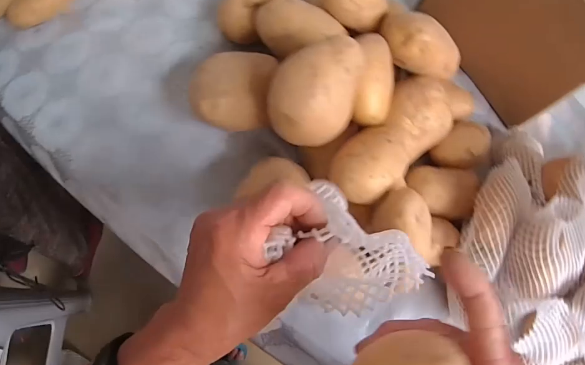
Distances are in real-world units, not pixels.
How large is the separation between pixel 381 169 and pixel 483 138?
200 mm

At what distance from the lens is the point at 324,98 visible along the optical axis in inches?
13.65

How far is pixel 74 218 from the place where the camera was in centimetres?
81.2

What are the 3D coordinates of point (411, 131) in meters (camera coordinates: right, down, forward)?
(0.134, -0.061, 0.421)

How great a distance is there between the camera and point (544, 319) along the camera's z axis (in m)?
0.31

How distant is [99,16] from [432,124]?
482 mm

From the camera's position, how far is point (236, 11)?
0.45 metres

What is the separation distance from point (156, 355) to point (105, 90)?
0.37 m

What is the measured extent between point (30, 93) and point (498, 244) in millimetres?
614

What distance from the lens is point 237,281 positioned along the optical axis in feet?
0.64

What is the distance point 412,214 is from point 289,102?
152mm

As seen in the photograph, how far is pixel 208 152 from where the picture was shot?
1.466ft

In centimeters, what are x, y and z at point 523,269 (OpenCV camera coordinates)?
(25.1, 8.5, 35.4)

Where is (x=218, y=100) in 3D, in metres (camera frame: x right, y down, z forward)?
(-0.078, -0.089, 0.400)

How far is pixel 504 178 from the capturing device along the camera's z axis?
15.86 inches

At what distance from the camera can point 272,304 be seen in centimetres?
20.9

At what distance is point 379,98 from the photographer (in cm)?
40.5
